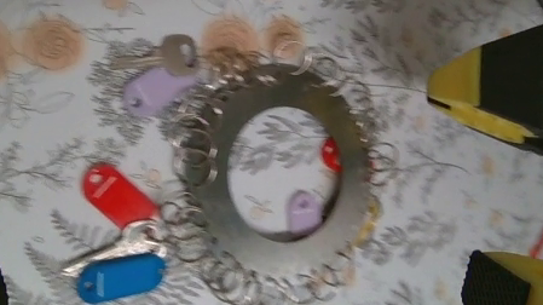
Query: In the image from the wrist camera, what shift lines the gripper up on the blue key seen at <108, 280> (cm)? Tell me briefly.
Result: Jog 6.4 cm left and 12.0 cm down.
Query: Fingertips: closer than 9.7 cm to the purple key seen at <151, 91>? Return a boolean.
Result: False
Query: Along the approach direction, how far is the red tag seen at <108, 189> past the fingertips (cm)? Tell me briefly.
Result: Around 14.0 cm forward.
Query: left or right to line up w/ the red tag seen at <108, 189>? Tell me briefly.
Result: I'd say left.
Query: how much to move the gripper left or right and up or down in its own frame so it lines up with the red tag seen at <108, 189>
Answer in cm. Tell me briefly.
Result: It's 6.5 cm left and 8.0 cm down.
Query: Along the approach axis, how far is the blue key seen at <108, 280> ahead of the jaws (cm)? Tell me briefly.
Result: 11.3 cm.
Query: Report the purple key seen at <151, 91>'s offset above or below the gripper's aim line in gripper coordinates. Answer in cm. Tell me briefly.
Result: It's 3.9 cm down.
